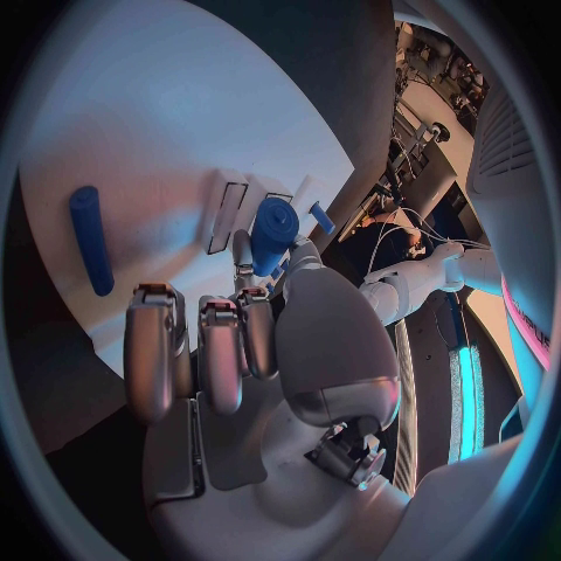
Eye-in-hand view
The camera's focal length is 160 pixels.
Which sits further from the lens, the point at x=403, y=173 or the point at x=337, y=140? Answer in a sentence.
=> The point at x=403, y=173 is more distant.
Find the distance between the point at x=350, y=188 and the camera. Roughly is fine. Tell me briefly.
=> 337 millimetres or so.
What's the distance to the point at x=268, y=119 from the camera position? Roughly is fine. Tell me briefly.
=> Maybe 85 millimetres.
